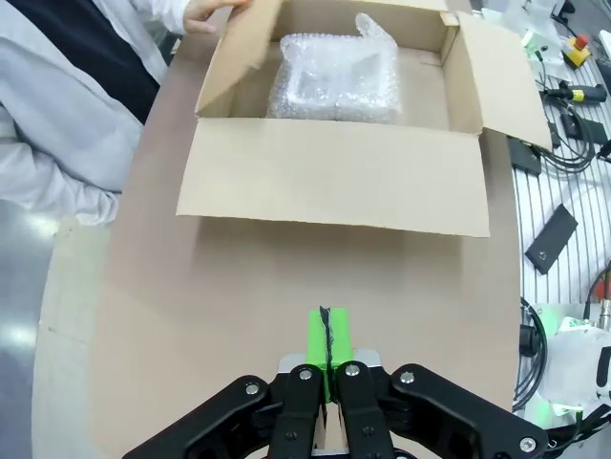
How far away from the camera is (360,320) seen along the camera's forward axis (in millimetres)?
412

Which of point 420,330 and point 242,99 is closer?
point 420,330

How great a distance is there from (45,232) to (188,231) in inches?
63.54

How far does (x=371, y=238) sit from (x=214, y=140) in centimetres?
23.2

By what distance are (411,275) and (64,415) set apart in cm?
170.4

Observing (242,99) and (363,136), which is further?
(242,99)

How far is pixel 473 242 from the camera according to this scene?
430mm

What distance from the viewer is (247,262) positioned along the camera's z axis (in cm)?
44.4

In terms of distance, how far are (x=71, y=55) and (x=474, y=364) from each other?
0.713m

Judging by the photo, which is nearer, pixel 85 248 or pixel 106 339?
pixel 106 339

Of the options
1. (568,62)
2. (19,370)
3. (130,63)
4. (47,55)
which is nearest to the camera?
(47,55)

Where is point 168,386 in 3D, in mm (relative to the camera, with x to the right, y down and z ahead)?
(-178, 201, 401)

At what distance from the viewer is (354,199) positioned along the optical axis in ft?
1.149

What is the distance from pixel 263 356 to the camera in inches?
16.02

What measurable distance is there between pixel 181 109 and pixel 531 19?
32.16 inches

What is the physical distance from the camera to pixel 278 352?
16.03 inches

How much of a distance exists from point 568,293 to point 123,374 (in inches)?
30.60

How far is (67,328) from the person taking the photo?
4.365ft

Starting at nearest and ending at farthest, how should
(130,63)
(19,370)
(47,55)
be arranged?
(47,55)
(130,63)
(19,370)

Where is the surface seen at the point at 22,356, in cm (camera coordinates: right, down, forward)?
(-148.5, 64.8, 130.2)

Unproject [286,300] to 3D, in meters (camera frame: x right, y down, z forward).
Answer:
(-0.021, 0.084, 0.426)

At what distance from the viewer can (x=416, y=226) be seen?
33.7 cm

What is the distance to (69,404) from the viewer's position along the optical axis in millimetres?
1215
